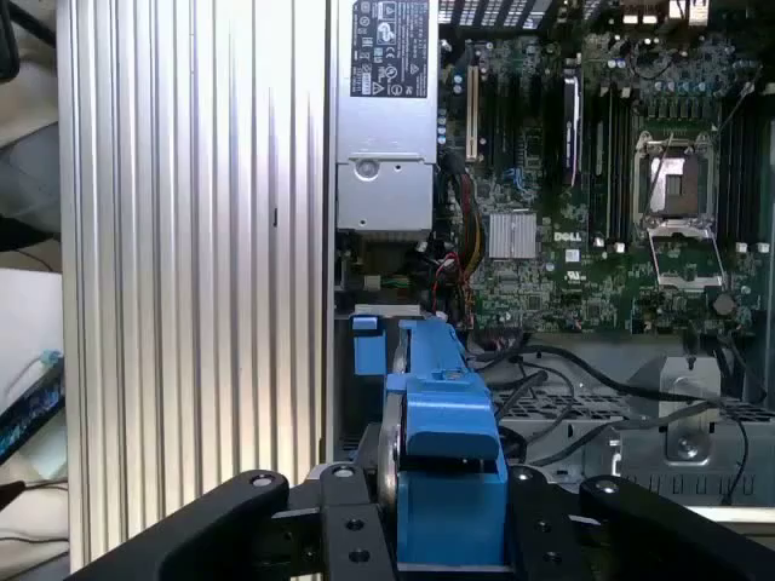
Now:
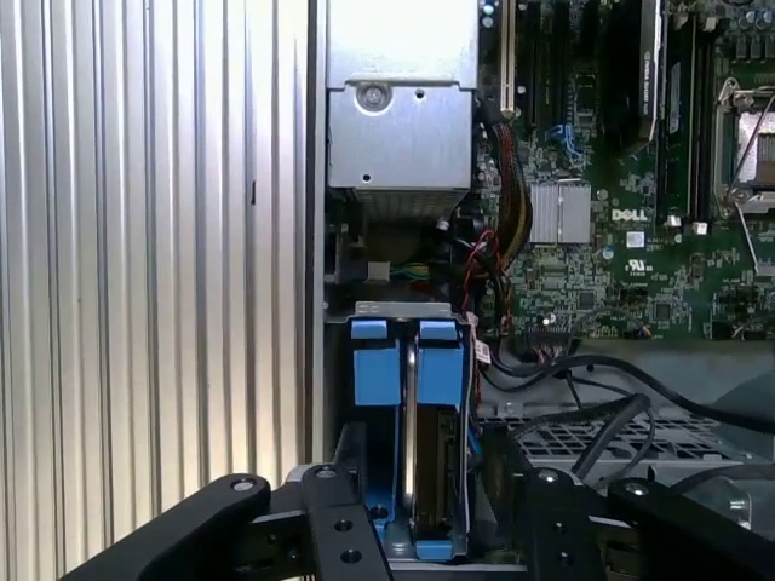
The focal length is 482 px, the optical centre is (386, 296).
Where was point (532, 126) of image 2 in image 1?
[491, 169]
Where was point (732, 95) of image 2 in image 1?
[645, 145]
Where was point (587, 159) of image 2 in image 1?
[535, 193]
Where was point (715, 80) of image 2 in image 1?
[632, 133]
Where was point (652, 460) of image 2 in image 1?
[571, 420]
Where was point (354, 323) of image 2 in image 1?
[354, 319]
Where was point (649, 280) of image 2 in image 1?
[583, 287]
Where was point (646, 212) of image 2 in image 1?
[580, 234]
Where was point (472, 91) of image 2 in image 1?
[433, 163]
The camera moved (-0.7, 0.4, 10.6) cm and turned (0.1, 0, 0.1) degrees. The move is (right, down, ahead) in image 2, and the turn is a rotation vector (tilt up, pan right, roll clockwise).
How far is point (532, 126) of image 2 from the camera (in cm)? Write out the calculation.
Match in image 1: (491, 169)
Lens distortion: small
With the camera's turn undone = (491, 169) rotated by (-0.1, 0, -0.1) degrees = (491, 170)
Parallax in y = 170 - 126 = 44 px
Pixels from centre = 170 - 296 = -126 px
Depth = (focal length * move down - pixels from centre * move ahead) / parallax = (482 * 0.4 - (-126) * 10.6) / 44 = (192.8 - (-1335.6)) / 44 = 1528.4 / 44 = 34.7 cm
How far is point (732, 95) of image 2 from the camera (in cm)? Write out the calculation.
Match in image 1: (645, 145)
Lens distortion: small
With the camera's turn undone = (645, 145) rotated by (-0.1, 0, -0.1) degrees = (645, 145)
Parallax in x = 645 - 732 = -87 px
Pixels from centre = 645 - 386 = 259 px
Depth = (focal length * move right - pixels from centre * move ahead) / parallax = (482 * (-0.7) - 259 * 10.6) / (-87) = (-337.4 - 2745.4) / (-87) = -3082.8 / (-87) = 35.4 cm
